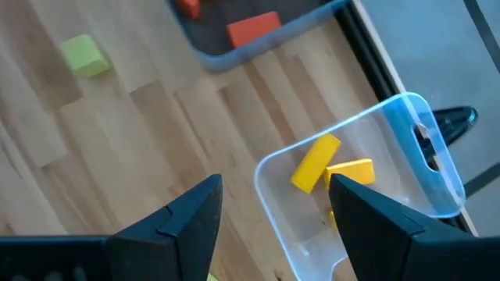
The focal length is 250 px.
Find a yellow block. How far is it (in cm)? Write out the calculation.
Position in the image: (306, 175)
Edge pixels: (298, 187), (332, 135)
Apparent size = √((332 − 298)² + (187 − 135)²) = 62 px
True size ≈ 7.6 cm
Depth = focal length × true size ÷ apparent size = 250 × 7.6 ÷ 62 = 30.6 cm
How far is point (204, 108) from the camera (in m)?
0.308
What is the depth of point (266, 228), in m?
0.314
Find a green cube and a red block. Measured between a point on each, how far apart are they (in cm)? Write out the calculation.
Green cube: pixel (83, 58), depth ≈ 26.3 cm
Red block: pixel (247, 30), depth ≈ 30.3 cm
Gap across the image ≈ 17.6 cm
Depth gap = 30.3 − 26.3 = 4.0 cm
Distance = √(gap across the image² + depth gap²) = √(17.6² + 4.0²) = 18.0 cm
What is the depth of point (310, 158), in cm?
30.5
